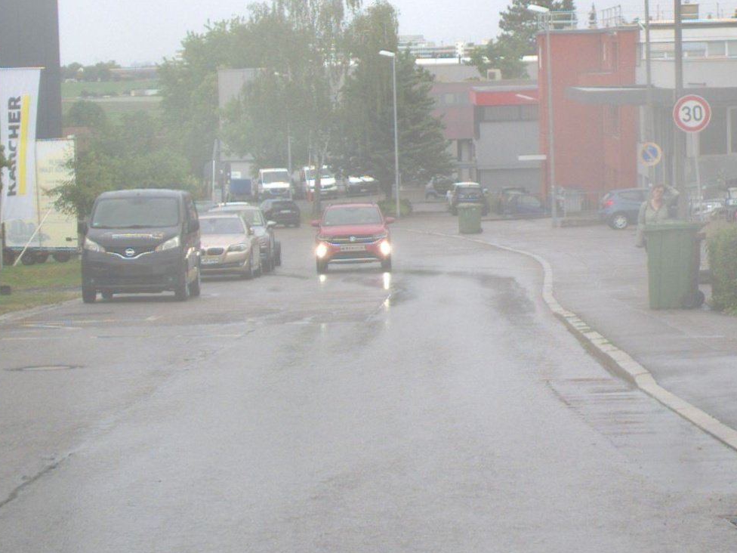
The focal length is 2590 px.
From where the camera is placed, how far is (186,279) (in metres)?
41.5

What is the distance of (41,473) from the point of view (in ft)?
48.2

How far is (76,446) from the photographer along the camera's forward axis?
16.1 metres

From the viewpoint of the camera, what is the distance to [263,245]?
55.8 m

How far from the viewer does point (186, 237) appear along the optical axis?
136ft
